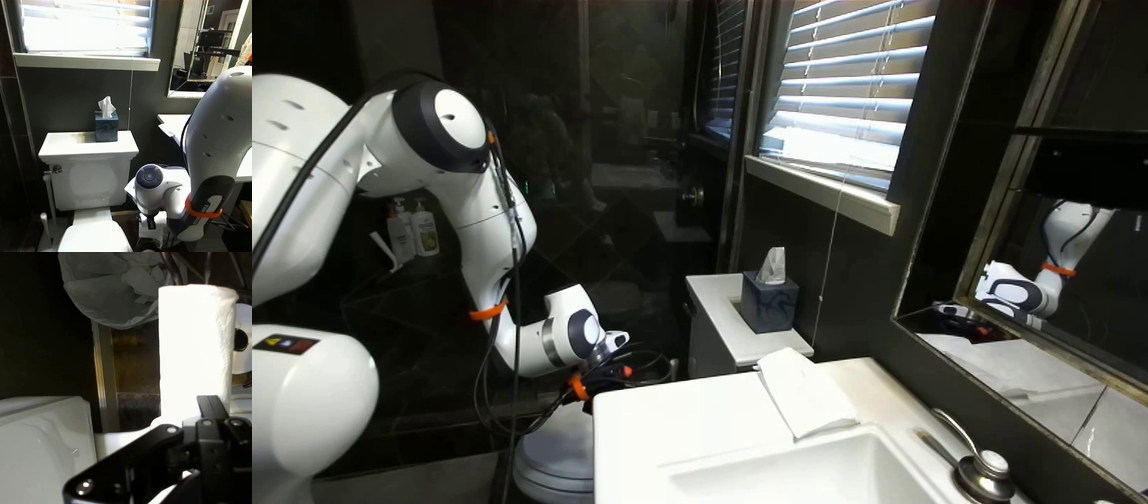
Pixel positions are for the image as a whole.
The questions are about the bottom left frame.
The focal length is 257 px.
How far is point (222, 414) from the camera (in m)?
0.139
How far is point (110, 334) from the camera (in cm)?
89.1
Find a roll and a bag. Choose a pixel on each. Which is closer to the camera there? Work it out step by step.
Roll: pixel (194, 346), depth: about 17.0 cm
Bag: pixel (101, 290), depth: about 66.2 cm
Depths: 17.0 < 66.2
Closer to the camera: roll
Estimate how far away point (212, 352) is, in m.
0.171
